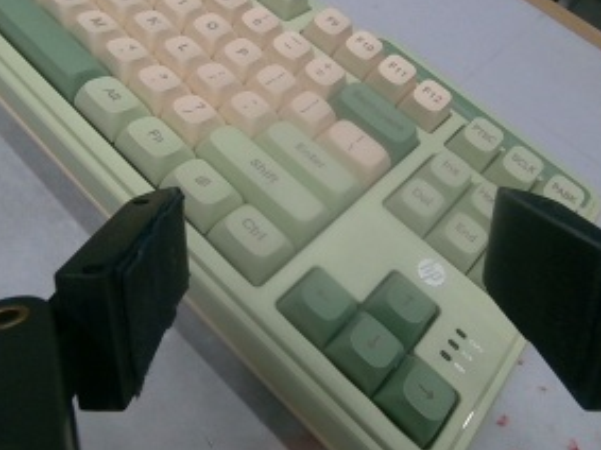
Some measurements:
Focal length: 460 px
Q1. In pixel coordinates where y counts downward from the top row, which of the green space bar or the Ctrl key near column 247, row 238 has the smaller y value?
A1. the green space bar

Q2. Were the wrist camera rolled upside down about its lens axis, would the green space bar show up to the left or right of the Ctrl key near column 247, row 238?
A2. right

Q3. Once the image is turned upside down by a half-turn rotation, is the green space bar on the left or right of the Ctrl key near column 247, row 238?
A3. right

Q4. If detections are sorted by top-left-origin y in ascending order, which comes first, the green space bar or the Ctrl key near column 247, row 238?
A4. the green space bar

